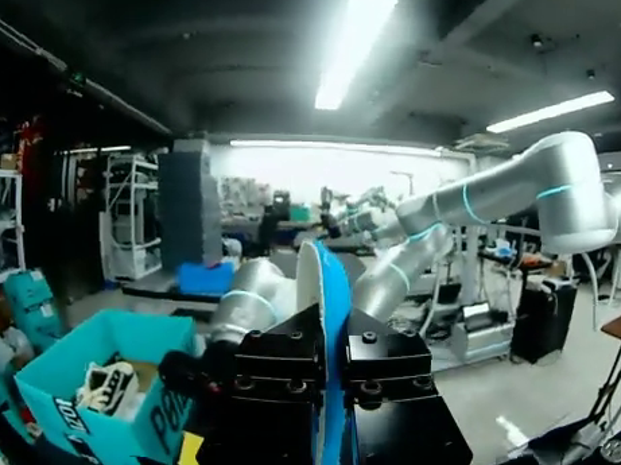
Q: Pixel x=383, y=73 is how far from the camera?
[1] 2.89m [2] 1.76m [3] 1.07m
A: 1
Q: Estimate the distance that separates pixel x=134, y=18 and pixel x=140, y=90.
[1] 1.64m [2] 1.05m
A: 1
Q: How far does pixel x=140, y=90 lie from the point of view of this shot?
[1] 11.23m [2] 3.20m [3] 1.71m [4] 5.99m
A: 2
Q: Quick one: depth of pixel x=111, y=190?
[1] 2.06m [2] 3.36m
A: 2
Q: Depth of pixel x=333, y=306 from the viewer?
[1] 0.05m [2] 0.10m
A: 2
